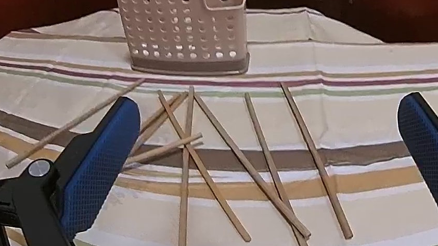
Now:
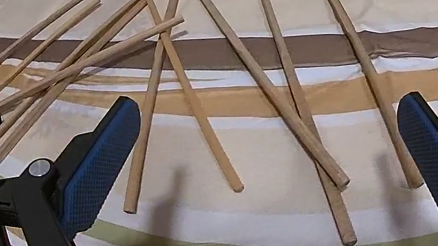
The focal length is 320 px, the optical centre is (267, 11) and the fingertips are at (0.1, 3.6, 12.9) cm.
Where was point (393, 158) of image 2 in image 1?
[336, 223]
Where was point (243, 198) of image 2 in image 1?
out of view
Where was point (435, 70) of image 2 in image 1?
[366, 173]
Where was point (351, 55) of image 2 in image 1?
[312, 164]
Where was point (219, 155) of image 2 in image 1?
[234, 221]
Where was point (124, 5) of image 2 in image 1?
[150, 116]
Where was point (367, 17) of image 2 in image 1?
[324, 138]
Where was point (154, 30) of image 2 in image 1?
[181, 142]
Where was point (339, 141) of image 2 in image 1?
[304, 214]
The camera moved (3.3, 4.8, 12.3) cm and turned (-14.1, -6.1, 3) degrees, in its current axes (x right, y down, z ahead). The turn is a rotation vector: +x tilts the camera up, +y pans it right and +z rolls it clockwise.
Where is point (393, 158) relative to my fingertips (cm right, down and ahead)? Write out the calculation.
Match in image 1: (336, 223)
Lens distortion: too large to triangulate
Depth by eye ≈ 14.1 cm
Right of the camera ≈ 6.4 cm
Down from the camera ≈ 7.5 cm
From the fingertips = (right, down, depth) − fingertips = (6.4, 7.5, 14.1) − (0.1, 3.6, 12.9) = (6.3, 3.9, 1.2) cm
Between the fingers? no
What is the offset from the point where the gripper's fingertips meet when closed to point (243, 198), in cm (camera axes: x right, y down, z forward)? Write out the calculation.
Match in image 1: out of view, so can't triangulate
Depth by eye ≈ 13.6 cm
Right of the camera ≈ -1.2 cm
Down from the camera ≈ 9.1 cm
From the fingertips = (right, down, depth) − fingertips = (-1.2, 9.1, 13.6) − (0.1, 3.6, 12.9) = (-1.3, 5.5, 0.7) cm
Between the fingers? no
